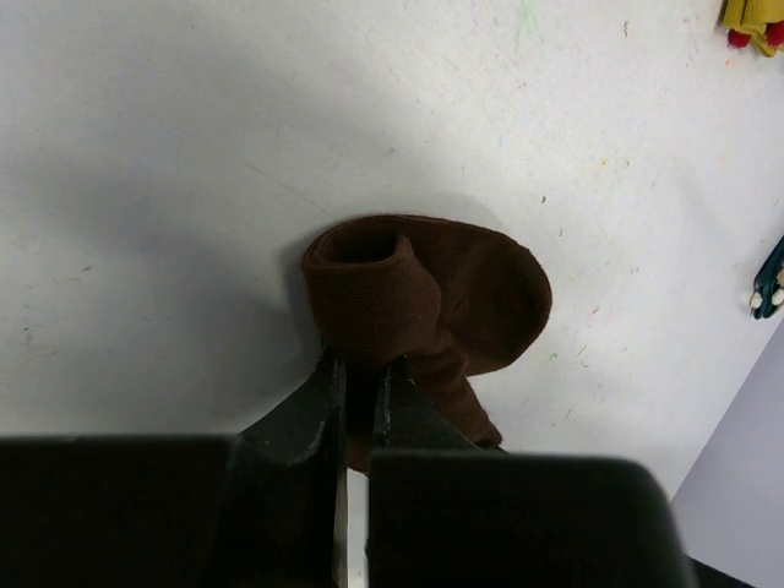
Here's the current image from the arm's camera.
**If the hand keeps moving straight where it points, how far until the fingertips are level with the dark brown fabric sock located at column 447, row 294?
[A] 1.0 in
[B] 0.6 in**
A

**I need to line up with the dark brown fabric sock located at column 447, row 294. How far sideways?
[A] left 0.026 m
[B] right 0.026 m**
B

